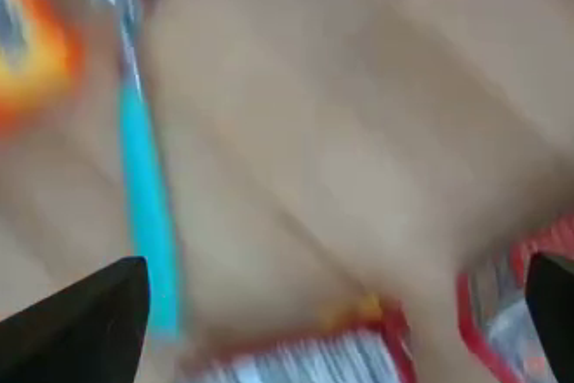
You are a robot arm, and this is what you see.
Fingertips to the small red packet near (564, 235), what's the distance? 10.8 cm
